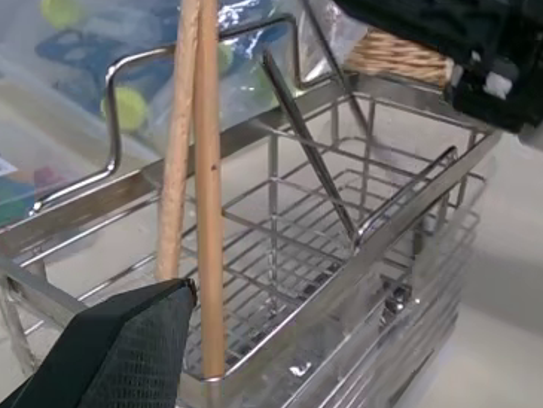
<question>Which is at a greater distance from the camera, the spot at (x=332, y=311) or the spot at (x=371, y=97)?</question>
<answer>Of the spot at (x=332, y=311) and the spot at (x=371, y=97), the camera is farther from the spot at (x=371, y=97).</answer>
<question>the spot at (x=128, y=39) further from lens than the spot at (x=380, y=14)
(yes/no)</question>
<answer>Yes.</answer>
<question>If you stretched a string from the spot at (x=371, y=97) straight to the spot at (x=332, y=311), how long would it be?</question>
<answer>A straight line from the spot at (x=371, y=97) to the spot at (x=332, y=311) would be 0.143 m long.</answer>
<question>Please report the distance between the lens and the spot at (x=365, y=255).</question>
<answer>Looking through the camera, the spot at (x=365, y=255) is about 0.173 m away.</answer>
